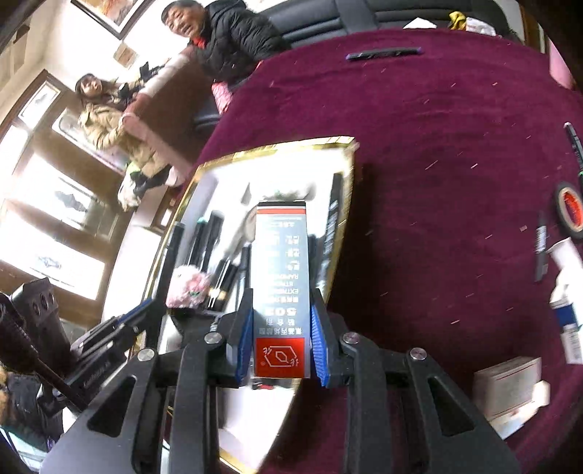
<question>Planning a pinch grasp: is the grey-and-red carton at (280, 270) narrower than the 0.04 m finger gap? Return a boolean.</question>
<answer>true</answer>
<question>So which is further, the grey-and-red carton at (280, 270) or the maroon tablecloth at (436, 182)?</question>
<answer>the maroon tablecloth</answer>
